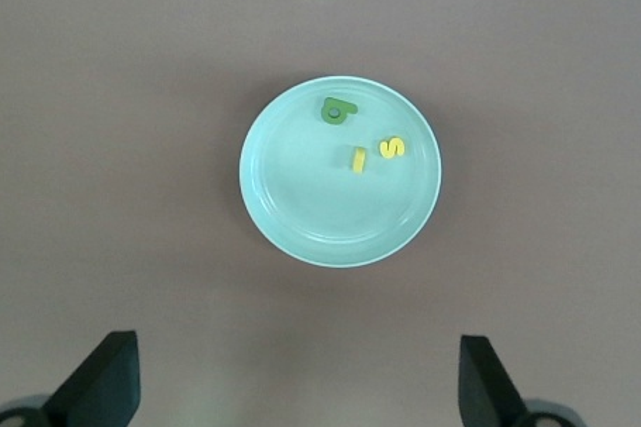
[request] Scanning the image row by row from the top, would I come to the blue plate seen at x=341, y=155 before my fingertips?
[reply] yes
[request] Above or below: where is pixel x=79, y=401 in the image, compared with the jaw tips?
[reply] below
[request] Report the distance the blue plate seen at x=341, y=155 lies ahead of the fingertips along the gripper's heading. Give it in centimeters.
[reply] 39.2 centimeters
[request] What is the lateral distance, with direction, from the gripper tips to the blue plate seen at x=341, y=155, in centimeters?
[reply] right 1.6 centimeters
